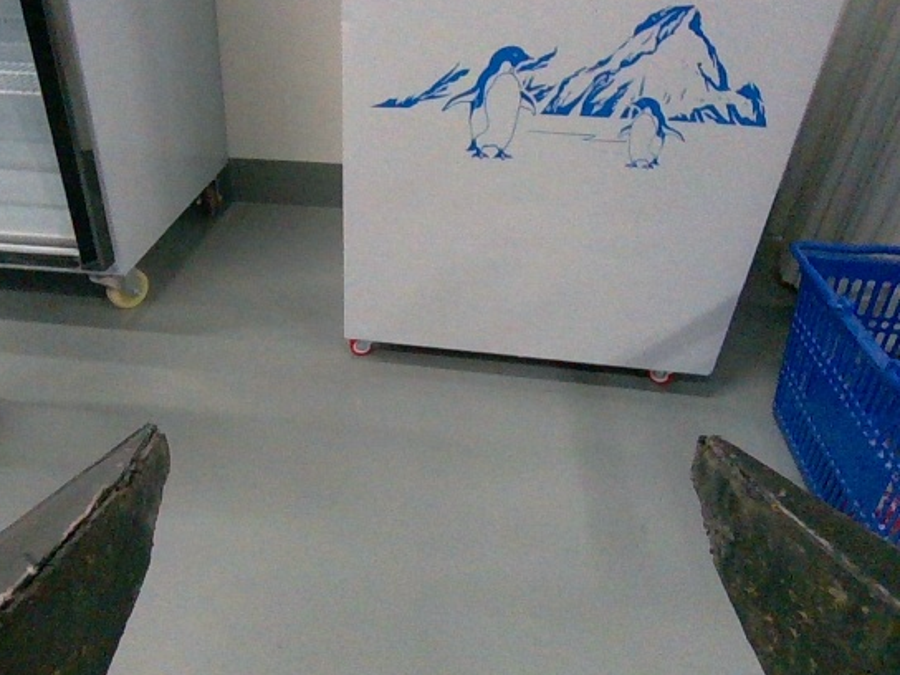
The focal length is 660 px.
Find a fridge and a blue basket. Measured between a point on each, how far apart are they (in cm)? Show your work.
Fridge: at (578, 83), depth ~ 72.2 cm
Blue basket: at (839, 379), depth ~ 74.5 cm
Difference in the image plane ~ 44.9 cm
Depth difference = 74.5 - 72.2 = 2.3 cm
Total distance = sqrt(difference in the image plane**2 + depth difference**2) = sqrt(44.9**2 + 2.3**2) = 45.0 cm
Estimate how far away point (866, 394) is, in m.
0.703
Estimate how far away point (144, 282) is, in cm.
109.7
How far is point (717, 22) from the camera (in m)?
0.667
